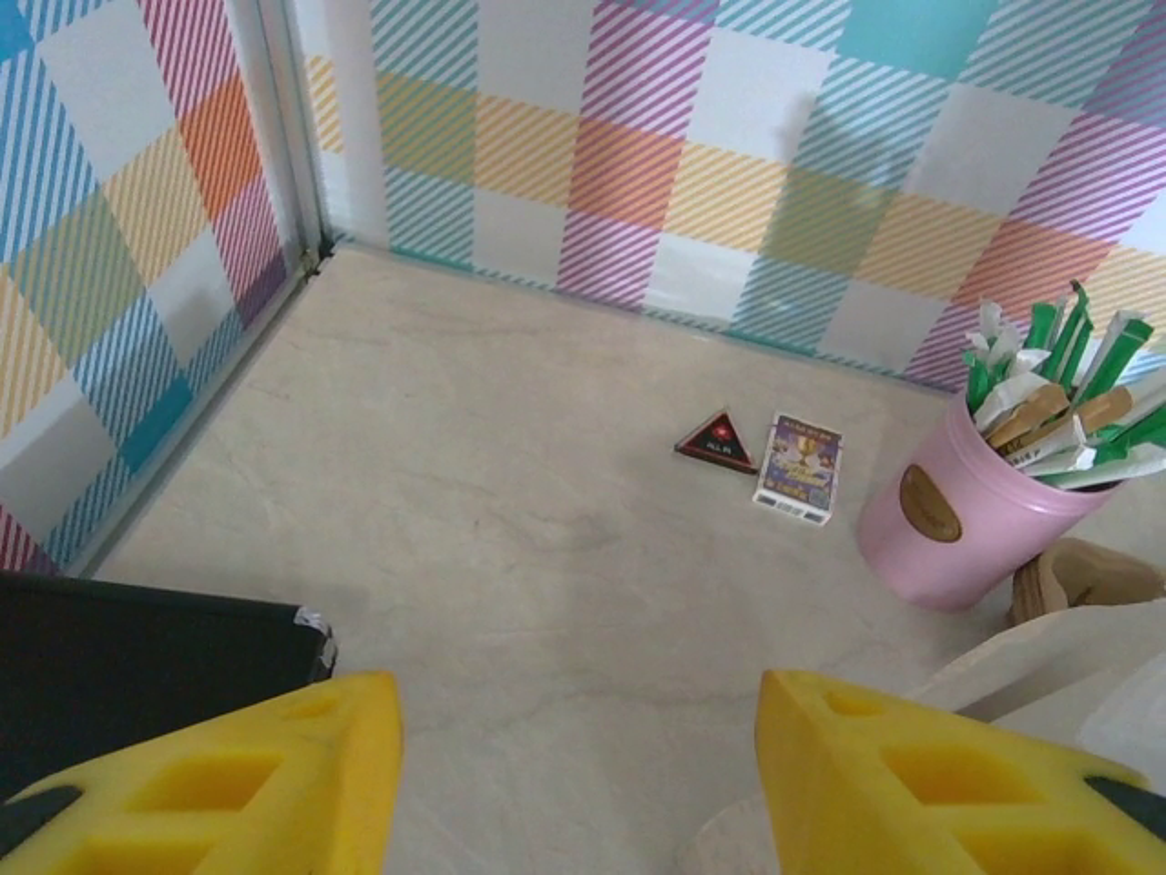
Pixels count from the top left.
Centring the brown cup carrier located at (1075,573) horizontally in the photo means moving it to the left.
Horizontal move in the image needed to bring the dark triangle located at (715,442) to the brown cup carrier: right.
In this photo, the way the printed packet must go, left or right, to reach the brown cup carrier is right.
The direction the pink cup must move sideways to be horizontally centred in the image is left.
